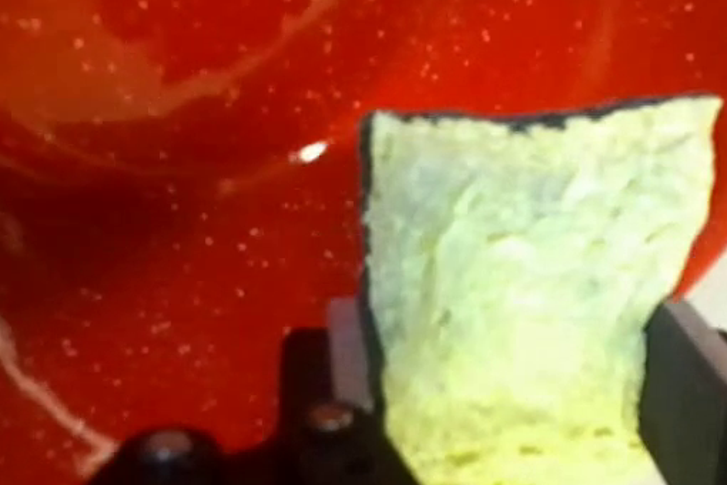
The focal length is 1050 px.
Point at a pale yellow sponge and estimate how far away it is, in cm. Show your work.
Location: (532, 216)
Edges: (365, 307), (656, 305)
Size in pixels = √((656 − 365)² + (307 − 305)²) = 291 px
Physical size ≈ 4.5 cm
Distance = focal length × physical size / size in pixels = 1050 × 4.5 / 291 = 16.2 cm
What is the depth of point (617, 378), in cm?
16.4
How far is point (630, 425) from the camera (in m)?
0.17
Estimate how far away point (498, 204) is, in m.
0.15
